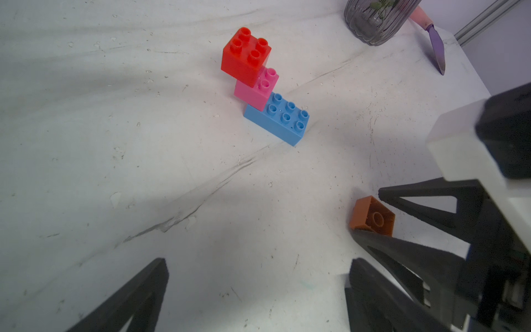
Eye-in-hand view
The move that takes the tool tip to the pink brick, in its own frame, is 5 mm left, 63 mm up and 115 mm forward.
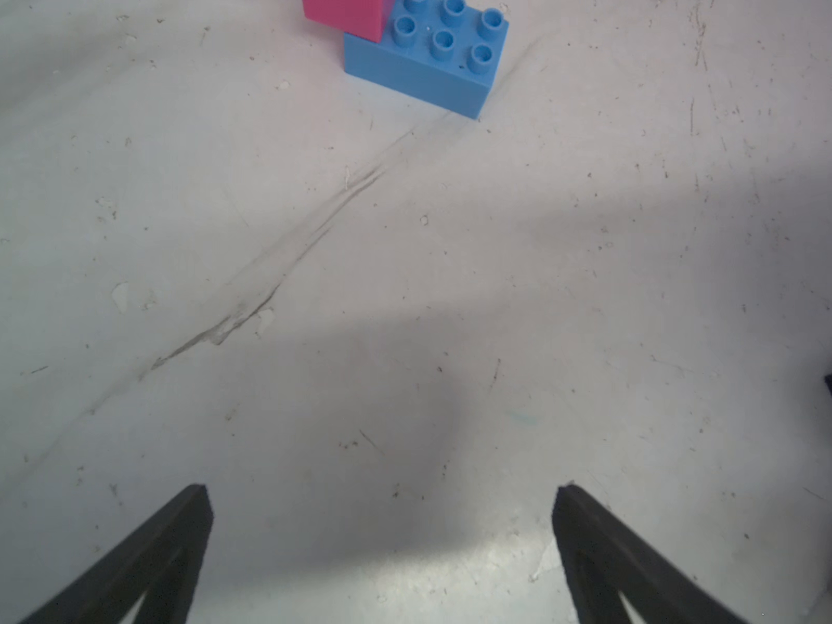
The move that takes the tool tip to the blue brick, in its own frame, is 20 mm right, 109 mm up and 103 mm forward.
